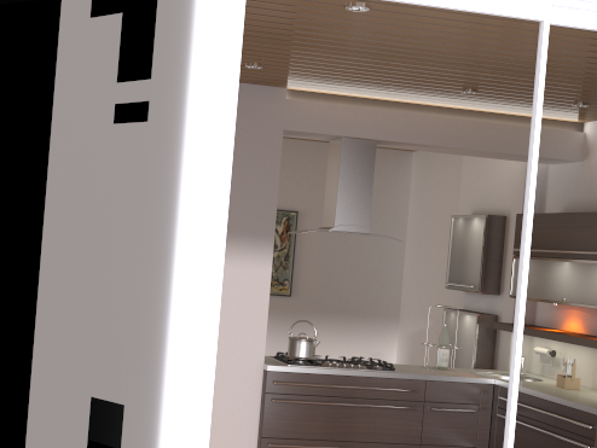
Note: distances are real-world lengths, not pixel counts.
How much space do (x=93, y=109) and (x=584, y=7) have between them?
170 centimetres

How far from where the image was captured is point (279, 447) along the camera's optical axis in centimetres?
690

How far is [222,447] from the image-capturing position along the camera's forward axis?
686cm

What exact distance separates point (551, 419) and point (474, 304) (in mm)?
2072

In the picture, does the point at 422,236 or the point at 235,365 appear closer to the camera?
the point at 235,365

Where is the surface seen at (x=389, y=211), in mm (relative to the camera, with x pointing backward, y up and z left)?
(-10370, 112, -862)

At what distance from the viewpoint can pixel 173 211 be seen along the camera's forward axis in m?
3.28

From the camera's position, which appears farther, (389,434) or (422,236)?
(422,236)

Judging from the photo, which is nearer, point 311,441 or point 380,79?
point 380,79

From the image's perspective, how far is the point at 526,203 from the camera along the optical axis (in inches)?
145

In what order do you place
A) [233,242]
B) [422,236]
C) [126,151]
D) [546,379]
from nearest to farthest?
[126,151]
[233,242]
[546,379]
[422,236]

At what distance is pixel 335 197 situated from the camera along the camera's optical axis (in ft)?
23.6

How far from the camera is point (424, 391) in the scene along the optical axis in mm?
7195

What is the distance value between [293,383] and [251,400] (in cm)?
29

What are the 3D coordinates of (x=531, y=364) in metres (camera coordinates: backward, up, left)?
(-8.02, -1.03, -1.69)

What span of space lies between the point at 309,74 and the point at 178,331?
3.37 m

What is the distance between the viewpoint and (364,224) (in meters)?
7.23

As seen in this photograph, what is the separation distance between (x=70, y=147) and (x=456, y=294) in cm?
614

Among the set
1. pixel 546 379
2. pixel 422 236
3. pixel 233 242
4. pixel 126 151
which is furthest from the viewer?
pixel 422 236

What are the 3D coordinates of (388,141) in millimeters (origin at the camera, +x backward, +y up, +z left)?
(-7264, 546, -594)

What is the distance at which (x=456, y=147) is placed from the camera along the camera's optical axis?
7346mm

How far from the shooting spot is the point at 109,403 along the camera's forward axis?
3.22 metres

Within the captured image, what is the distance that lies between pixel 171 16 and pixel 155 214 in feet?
2.00
